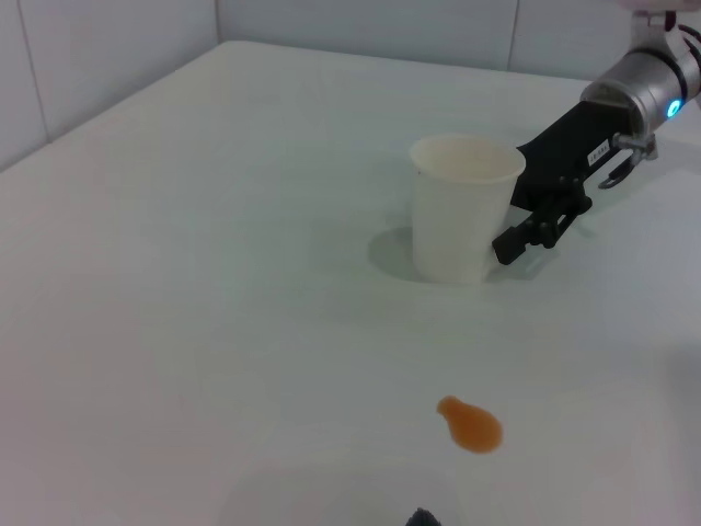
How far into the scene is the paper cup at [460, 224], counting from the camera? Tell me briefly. It's 408 mm away.
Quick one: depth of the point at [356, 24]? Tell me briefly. Its depth is about 852 mm.
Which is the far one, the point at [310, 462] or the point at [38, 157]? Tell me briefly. I'd go with the point at [38, 157].
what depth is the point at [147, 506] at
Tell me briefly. Maybe 286 mm.
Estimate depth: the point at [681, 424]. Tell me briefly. The camera is 342 mm from the point at [681, 424].
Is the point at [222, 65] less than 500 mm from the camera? No
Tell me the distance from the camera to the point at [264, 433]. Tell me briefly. Somewhere near 323 mm.
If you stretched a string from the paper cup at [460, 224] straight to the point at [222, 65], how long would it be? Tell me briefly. 504 mm or so.
